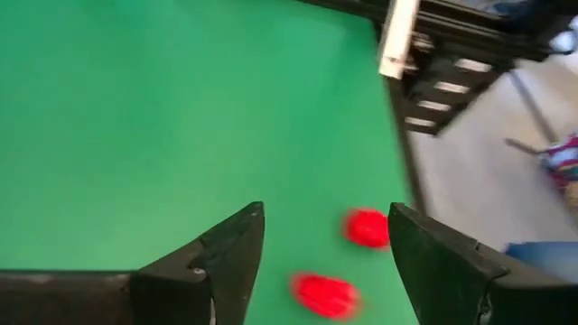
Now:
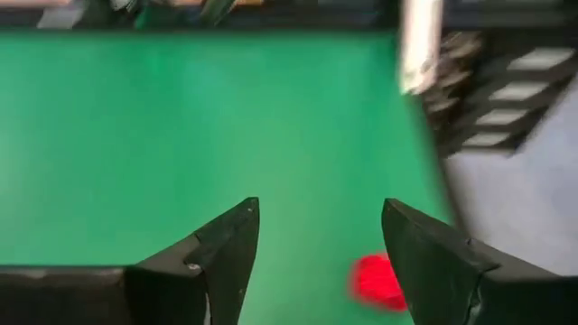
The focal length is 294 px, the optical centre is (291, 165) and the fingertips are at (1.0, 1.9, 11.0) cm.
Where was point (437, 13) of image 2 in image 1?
[413, 17]
